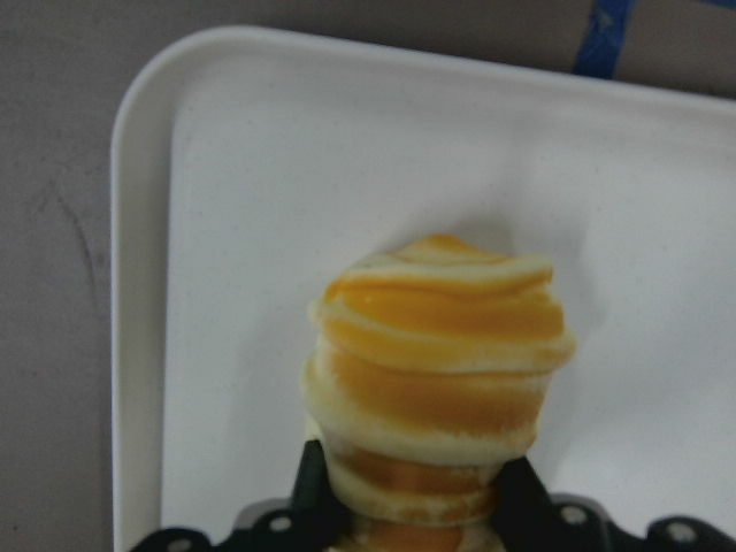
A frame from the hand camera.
(1) Say how far the spot at pixel (167, 185) is from the spot at pixel (699, 427). (Unit: centimeters)
Solution: 16.6 centimetres
(2) Say which is more distant from the camera: the spot at pixel (206, 21) or the spot at pixel (41, 510).
Solution: The spot at pixel (41, 510)
(3) How far away does the spot at pixel (699, 427) sit from the point where this was shot? (Unit: centimeters)
Solution: 15.6 centimetres
(4) Depth of the spot at pixel (154, 428) from the viewer? (Unit: centimeters)
Solution: 16.7 centimetres
(5) How far is the spot at pixel (167, 185) from me, looking through this camera? (Unit: centimeters)
Solution: 14.3 centimetres
(6) Can you tell how far the spot at pixel (130, 114) is from the camera? (Unit: centimeters)
Solution: 13.0 centimetres
